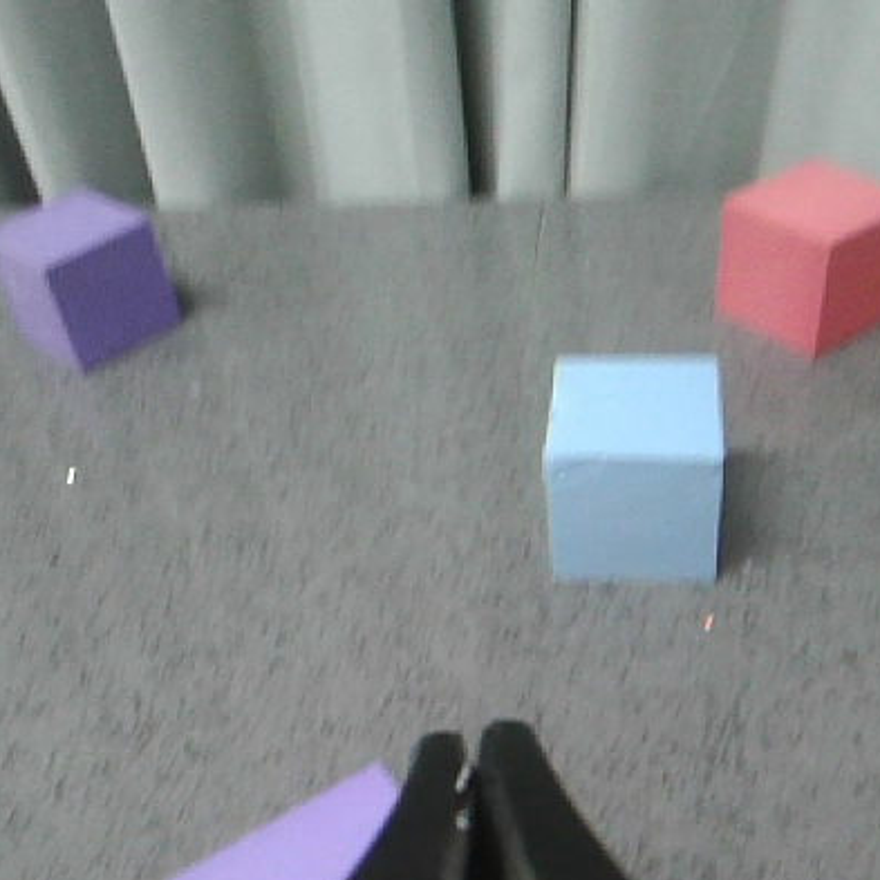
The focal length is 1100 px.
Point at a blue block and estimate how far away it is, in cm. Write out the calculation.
Pixel: (639, 419)
Edge pixels: (634, 357), (634, 578)
Apparent span = 578 - 357 = 221 px
Actual span: about 8.2 cm
Depth = focal length * actual span / apparent span = 1100 * 8.2 / 221 = 40.8 cm
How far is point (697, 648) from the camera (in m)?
0.381
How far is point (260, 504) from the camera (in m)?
0.458
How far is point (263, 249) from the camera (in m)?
0.627
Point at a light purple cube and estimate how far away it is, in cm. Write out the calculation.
Pixel: (81, 269)
Edge pixels: (53, 202), (118, 352)
Apparent span = sqrt((118 - 53)^2 + (352 - 202)^2) = 163 px
Actual span: about 8.1 cm
Depth = focal length * actual span / apparent span = 1100 * 8.1 / 163 = 54.7 cm
